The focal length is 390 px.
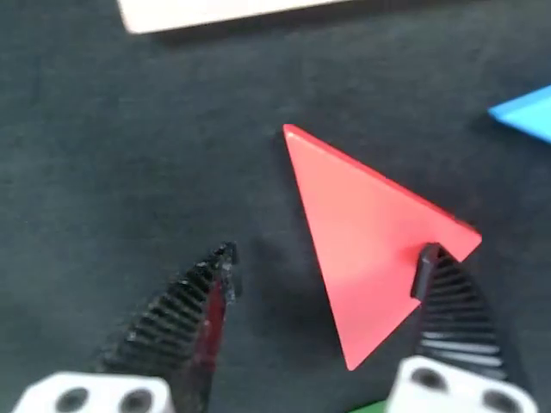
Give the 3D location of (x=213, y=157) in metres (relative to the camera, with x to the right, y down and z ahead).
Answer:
(-0.017, -0.013, 0.118)

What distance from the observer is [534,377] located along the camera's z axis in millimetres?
157

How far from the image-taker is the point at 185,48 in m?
0.103

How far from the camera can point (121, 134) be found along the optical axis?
0.115 m

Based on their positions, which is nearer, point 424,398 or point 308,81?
point 424,398

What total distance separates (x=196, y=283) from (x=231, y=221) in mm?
27

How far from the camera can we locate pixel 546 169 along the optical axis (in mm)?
115

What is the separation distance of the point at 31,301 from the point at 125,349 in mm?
87

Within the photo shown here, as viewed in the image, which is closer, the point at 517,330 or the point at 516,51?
the point at 516,51

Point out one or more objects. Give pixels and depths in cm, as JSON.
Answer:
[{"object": "red triangle", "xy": [371, 249], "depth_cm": 12.5}]

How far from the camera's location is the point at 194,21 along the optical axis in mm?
94

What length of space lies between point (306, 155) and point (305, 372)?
98mm

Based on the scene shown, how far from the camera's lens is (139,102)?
11.0cm

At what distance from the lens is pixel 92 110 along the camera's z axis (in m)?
0.112

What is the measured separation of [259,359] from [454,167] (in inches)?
4.07

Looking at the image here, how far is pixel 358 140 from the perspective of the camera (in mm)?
113

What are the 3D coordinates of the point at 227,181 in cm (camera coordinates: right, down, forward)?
(-1.3, -0.6, 12.1)

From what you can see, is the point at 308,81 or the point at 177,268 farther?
the point at 177,268
